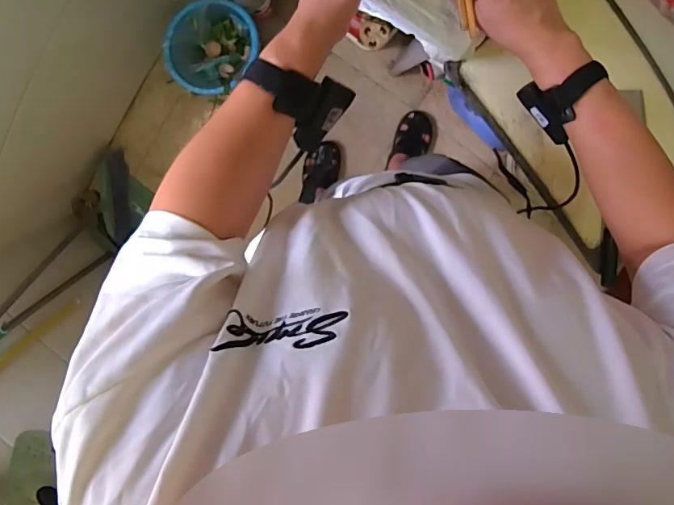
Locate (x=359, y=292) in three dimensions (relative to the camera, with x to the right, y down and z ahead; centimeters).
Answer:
(1.4, 2.4, 30.1)

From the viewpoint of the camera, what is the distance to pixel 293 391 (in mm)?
242

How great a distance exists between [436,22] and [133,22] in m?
0.838

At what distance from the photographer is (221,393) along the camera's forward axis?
0.784ft

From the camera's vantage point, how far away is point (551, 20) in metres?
0.375

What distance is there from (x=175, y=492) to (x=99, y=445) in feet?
0.177

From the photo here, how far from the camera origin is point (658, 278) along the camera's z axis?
32.3cm

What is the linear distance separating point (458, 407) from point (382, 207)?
207 mm

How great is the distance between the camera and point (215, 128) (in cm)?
36.3

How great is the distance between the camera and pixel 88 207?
129.9 centimetres

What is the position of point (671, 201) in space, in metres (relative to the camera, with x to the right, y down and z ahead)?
(0.281, -0.036, 0.346)

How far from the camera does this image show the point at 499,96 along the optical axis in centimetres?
61.1

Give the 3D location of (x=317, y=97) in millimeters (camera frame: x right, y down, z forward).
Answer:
(-17, -132, 407)

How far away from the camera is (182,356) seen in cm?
25.7

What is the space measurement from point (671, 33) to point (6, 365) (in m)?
1.293

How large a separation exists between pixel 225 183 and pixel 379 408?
0.211m

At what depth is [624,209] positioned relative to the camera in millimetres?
374
